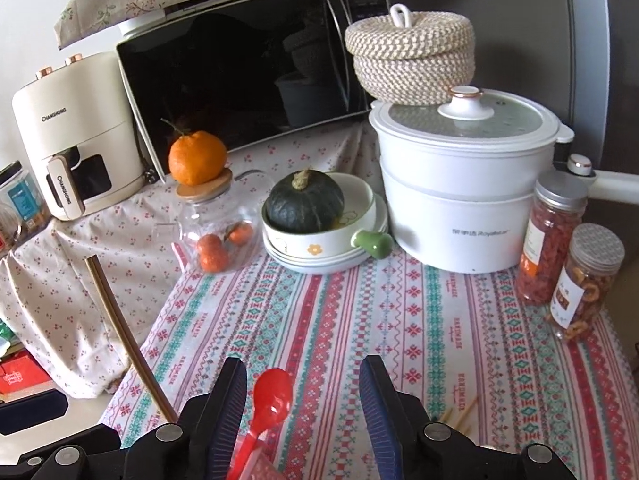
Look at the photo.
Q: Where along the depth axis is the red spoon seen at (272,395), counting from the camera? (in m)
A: 0.189 m
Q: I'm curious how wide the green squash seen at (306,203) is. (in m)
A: 0.104 m
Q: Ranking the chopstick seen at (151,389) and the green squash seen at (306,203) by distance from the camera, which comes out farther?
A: the green squash
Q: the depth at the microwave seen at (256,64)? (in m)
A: 0.489 m
